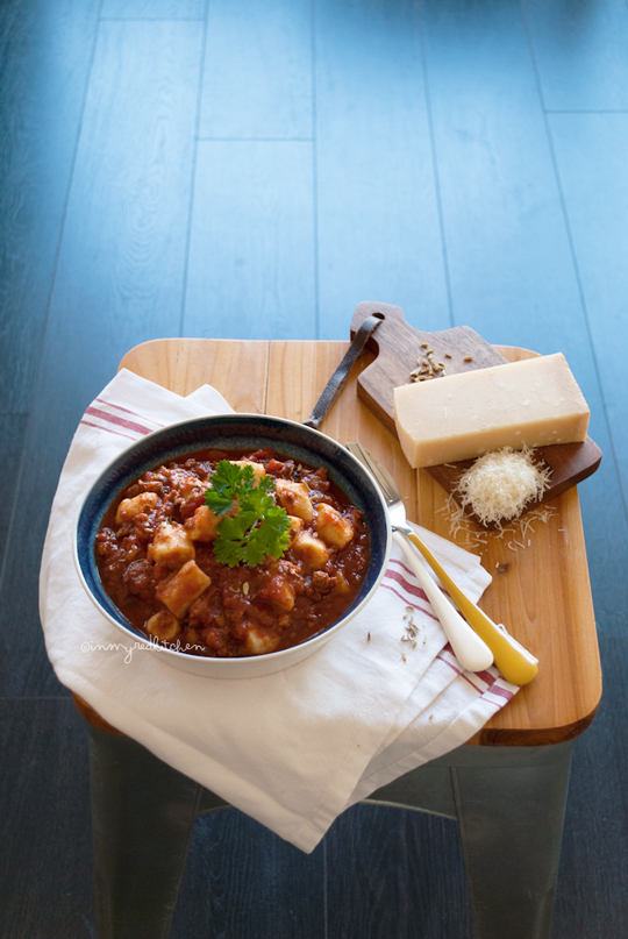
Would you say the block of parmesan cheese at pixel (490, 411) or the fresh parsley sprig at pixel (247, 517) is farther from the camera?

I think the block of parmesan cheese.

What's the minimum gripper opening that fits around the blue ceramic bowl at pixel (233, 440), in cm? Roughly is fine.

It measures about 19 cm.

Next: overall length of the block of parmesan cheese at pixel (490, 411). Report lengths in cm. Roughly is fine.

close to 13 cm

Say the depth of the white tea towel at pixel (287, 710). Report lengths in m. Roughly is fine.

It's roughly 0.59 m from the lens.

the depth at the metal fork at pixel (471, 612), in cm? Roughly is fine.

Close to 62 cm.

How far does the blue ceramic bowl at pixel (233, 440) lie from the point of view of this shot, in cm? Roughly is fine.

Depth: 64 cm.

